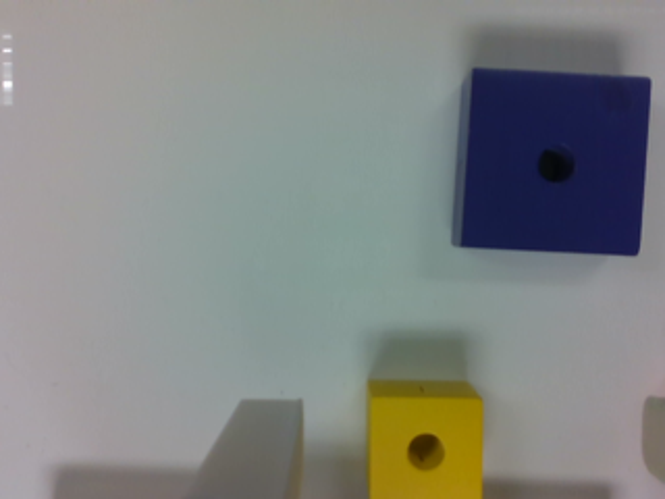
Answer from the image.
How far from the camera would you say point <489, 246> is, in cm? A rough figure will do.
I'd say 29 centimeters.
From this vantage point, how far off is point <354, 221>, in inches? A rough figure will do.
It's 12 inches away.
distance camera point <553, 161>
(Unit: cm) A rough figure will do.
Close to 29 centimeters.
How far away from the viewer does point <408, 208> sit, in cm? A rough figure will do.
Around 31 centimeters.
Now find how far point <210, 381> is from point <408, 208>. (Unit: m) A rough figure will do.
~0.13 meters
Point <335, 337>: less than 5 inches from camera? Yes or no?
No.
